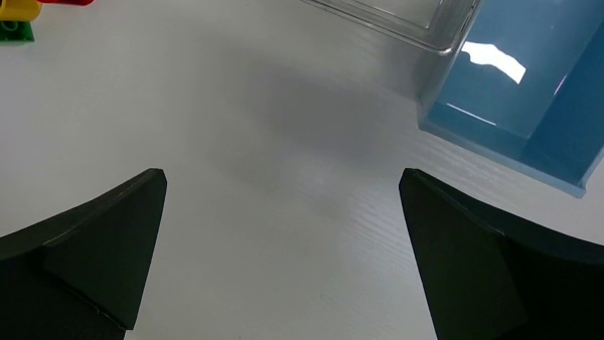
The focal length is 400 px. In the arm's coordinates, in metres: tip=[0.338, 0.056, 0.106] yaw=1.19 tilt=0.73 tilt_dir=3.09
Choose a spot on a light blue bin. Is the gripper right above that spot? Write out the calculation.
Light blue bin: at (517, 98)
Spot straight below the gripper: (334, 123)
Error right in the image ≈ 0.109 m
Error up in the image ≈ 0.020 m
Image right, in the arm's axes = (cos(yaw), sin(yaw)) = (cos(1.19), sin(1.19)) = (0.372, 0.928)
Image up, in the arm's axes = (-sin(yaw), cos(yaw)) = (-0.928, 0.372)
Move = error right · image right + error up · image up = 0.109 · (0.372, 0.928) + 0.020 · (-0.928, 0.372) = (0.022, 0.109) m
Target = tip + move = (0.338, 0.056) + (0.022, 0.109) = (0.360, 0.165) m
Distance to move = √(0.022² + 0.109²) = 0.111 m
Lined up (within 0.02 m)? 0.111 ≥ 0.02, so no
